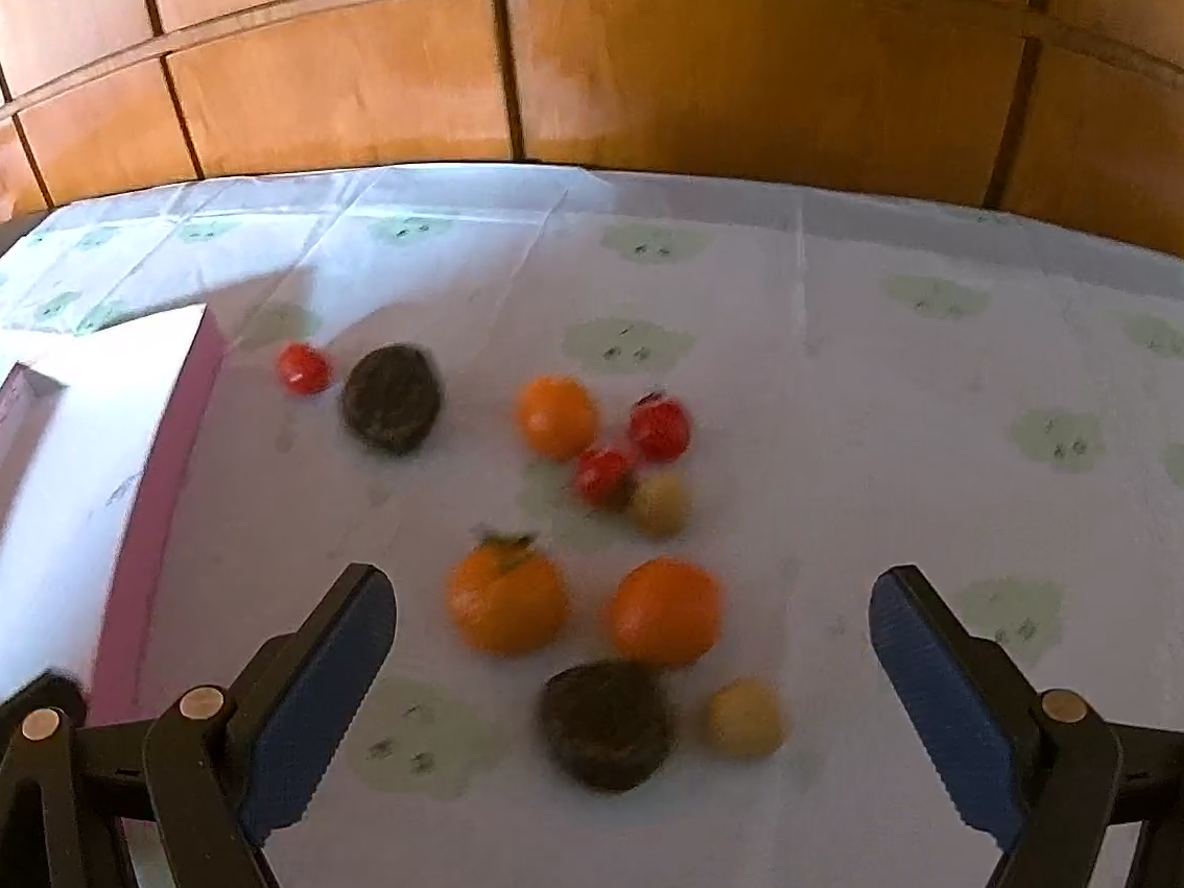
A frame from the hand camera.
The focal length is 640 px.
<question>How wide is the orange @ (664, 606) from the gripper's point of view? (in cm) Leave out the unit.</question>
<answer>3.8</answer>
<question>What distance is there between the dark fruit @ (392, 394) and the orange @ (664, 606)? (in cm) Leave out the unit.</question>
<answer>15.7</answer>
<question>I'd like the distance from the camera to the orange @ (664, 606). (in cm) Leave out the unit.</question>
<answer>20.1</answer>
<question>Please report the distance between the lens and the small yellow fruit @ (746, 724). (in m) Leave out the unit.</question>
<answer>0.182</answer>
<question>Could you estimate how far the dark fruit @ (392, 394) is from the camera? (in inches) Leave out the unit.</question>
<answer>10.9</answer>
